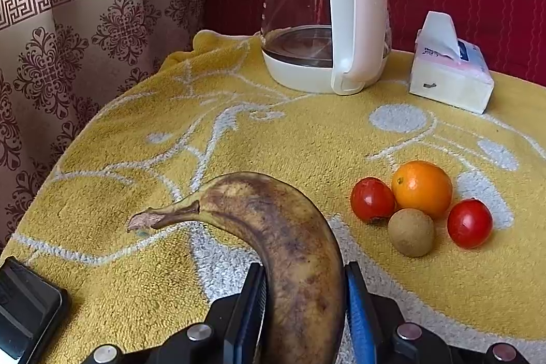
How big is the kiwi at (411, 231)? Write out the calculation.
Real size: about 2.7 cm
Opposite edges: (411, 208), (411, 256)
Size in pixels = 256 - 208 = 48 px
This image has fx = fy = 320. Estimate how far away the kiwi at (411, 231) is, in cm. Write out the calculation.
Distance from the camera = focal length * real size / size in pixels = 320 * 2.7 / 48 = 18.0 cm
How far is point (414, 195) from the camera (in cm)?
17.8
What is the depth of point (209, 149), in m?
0.229
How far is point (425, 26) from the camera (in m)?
0.353
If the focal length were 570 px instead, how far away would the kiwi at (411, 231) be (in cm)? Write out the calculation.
Distance from the camera = focal length * real size / size in pixels = 570 * 2.7 / 48 = 32.1 cm
